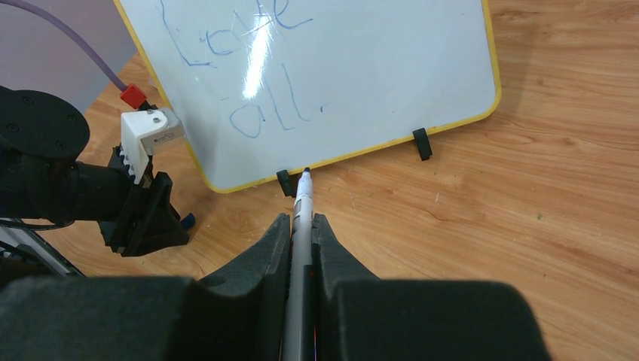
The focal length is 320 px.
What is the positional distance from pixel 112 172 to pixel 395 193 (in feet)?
0.97

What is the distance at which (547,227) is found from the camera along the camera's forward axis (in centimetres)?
28.9

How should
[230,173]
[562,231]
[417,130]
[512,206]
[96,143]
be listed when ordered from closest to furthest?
[562,231]
[512,206]
[417,130]
[230,173]
[96,143]

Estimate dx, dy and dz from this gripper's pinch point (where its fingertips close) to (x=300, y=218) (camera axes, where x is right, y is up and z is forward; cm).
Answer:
(-0.1, 0.3, -1.7)

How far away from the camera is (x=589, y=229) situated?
277mm

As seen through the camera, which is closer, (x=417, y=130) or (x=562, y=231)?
(x=562, y=231)

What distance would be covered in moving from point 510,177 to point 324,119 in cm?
19.8

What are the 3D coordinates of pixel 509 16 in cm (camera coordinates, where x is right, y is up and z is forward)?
(25.3, 21.3, 42.0)

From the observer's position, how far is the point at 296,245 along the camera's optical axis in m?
0.11

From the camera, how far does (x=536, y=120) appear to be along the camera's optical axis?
0.34 metres

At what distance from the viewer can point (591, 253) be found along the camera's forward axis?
26.9cm

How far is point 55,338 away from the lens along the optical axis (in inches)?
1.19

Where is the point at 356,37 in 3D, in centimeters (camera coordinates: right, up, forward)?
(3.9, 13.9, 31.8)

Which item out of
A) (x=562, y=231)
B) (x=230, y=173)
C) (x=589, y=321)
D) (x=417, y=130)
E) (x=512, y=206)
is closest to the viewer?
(x=589, y=321)

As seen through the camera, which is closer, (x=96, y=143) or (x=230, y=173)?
(x=230, y=173)

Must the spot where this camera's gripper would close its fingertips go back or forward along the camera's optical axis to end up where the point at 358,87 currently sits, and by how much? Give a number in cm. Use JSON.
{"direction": "forward", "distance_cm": 18.7}

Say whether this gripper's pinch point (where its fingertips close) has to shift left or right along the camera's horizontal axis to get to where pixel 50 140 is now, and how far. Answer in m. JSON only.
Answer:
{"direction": "left", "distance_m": 0.192}

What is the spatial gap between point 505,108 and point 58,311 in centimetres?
41.5

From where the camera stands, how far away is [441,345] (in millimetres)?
30

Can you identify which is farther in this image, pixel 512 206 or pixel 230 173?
pixel 230 173

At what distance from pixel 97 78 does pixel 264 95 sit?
1.988 ft

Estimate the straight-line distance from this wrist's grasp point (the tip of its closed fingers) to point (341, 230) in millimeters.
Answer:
213

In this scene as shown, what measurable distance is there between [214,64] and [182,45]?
0.04 m

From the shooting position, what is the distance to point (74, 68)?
2.277 feet

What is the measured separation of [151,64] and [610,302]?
47.8 cm

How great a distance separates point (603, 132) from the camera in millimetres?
312

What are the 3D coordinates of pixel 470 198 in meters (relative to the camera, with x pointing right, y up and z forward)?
(0.155, -0.019, 0.325)
